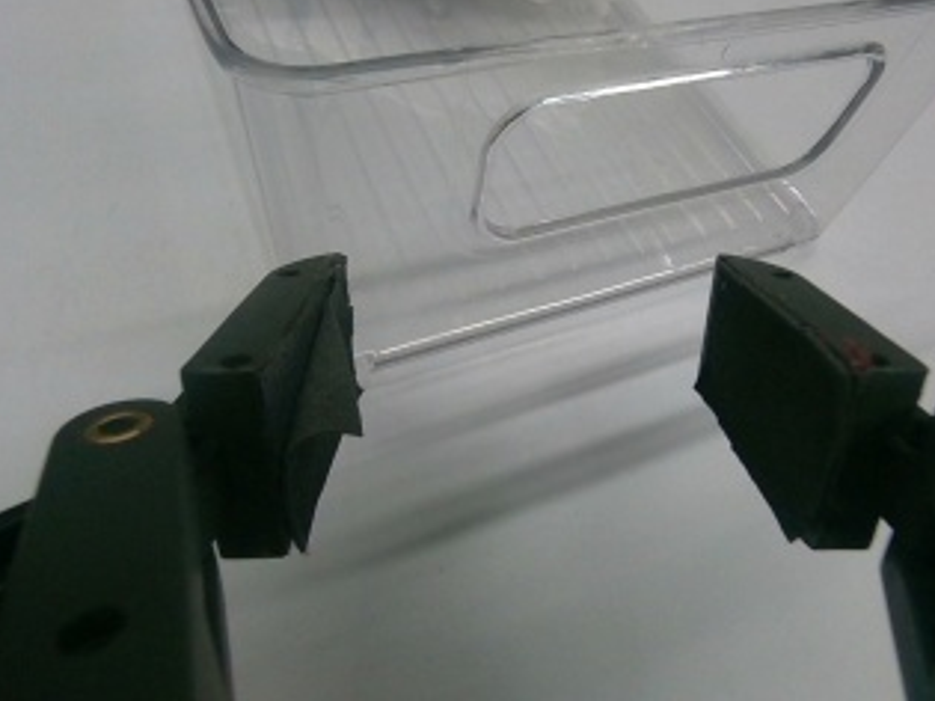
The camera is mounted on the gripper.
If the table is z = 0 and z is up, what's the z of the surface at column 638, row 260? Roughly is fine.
Its height is 0 cm.
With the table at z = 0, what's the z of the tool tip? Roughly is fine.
The drop is 5 cm.
